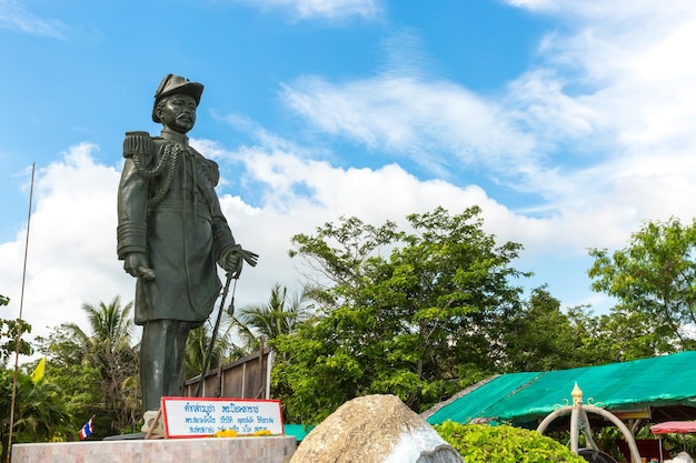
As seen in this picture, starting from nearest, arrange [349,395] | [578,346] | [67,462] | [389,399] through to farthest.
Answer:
[389,399]
[67,462]
[349,395]
[578,346]

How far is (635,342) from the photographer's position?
800 inches

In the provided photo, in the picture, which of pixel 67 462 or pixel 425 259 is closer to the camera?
pixel 67 462

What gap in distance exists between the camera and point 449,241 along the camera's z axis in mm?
21062

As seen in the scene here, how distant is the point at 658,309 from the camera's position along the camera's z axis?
20.2m

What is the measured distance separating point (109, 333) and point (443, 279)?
55.3ft

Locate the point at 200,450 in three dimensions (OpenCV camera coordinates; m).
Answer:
(-1.06, 1.58, 5.16)

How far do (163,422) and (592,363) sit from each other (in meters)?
19.8

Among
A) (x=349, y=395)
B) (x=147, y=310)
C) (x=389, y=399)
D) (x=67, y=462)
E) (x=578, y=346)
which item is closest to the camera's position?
(x=389, y=399)

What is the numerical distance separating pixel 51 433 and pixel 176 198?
20.6ft

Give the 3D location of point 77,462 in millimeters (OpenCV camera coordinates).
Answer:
(-1922, 1642, 5082)

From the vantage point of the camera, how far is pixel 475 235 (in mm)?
21047

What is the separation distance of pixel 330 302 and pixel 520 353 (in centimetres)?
585

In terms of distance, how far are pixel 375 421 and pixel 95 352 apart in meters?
29.1

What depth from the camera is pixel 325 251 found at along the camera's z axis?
2169 centimetres

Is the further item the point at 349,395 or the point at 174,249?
the point at 349,395

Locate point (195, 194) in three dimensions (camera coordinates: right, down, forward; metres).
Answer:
(-1.46, -0.35, 6.84)

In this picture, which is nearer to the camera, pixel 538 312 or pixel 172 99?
pixel 172 99

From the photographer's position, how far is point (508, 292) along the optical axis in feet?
68.7

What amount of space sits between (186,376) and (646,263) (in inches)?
695

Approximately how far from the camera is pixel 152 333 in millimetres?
6438

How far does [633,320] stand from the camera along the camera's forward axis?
20.9 m

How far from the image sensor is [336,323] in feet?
64.1
